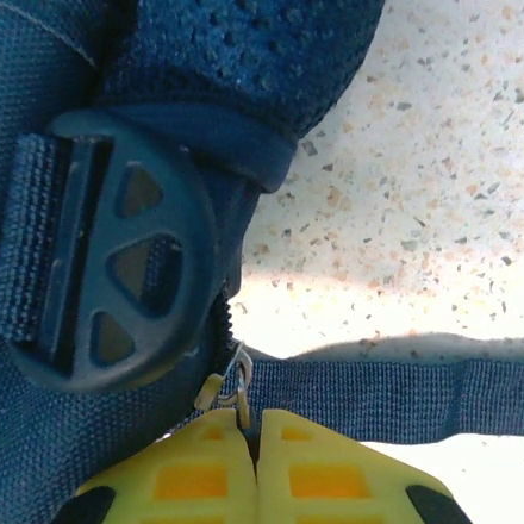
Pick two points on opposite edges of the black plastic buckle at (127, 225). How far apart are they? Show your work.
True span ≈ 3.9 cm
Opposite edges: (100, 391), (144, 130)
Span in the image = √((144 − 100)² + (391 − 130)²) = 265 px
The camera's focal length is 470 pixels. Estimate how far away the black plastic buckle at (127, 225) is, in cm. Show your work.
Distance from the camera = focal length × true span ÷ span in the image = 470 × 3.9 ÷ 265 = 6.9 cm
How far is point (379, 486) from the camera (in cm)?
6.3
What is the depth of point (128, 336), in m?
0.068
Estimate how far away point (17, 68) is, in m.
0.076
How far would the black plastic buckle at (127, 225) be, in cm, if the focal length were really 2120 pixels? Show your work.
Distance from the camera = focal length × true span ÷ span in the image = 2120 × 3.9 ÷ 265 = 31.2 cm
